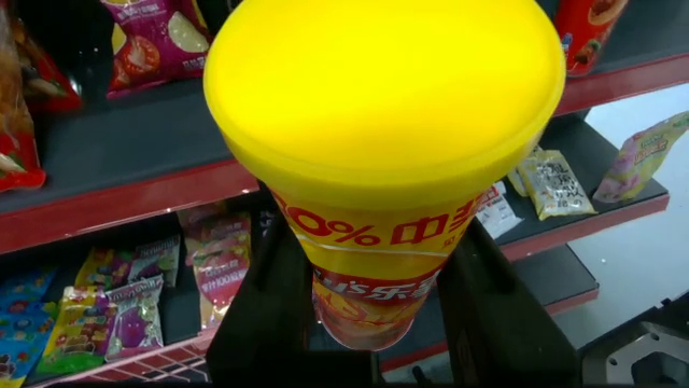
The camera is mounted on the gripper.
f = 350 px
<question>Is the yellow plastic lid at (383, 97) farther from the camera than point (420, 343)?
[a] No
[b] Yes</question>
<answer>a</answer>
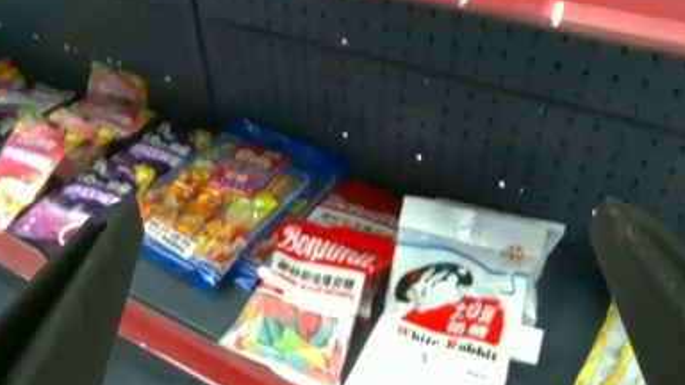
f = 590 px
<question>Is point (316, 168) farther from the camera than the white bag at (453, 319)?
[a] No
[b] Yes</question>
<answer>b</answer>
